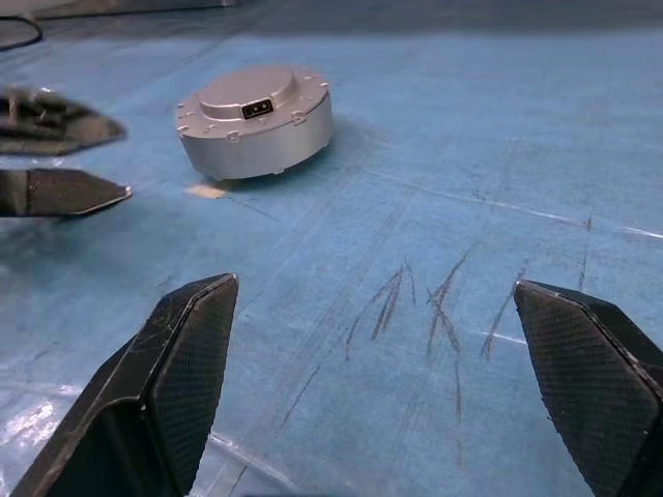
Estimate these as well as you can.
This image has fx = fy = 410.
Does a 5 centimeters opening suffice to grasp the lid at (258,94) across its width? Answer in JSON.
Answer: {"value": false}
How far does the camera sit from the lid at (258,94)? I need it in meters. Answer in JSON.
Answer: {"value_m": 0.218}
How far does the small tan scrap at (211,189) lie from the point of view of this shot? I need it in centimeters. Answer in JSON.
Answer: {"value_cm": 23.8}
